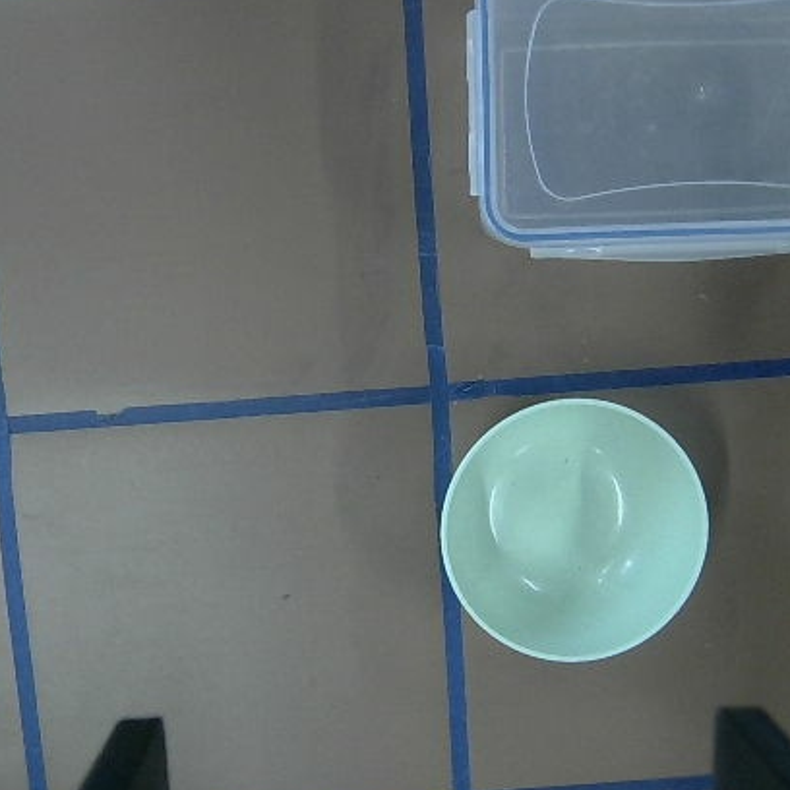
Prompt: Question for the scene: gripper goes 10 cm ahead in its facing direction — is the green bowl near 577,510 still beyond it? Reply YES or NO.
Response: YES.

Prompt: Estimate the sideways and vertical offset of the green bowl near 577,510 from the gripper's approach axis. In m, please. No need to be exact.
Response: Right 0.10 m; down 0.03 m.

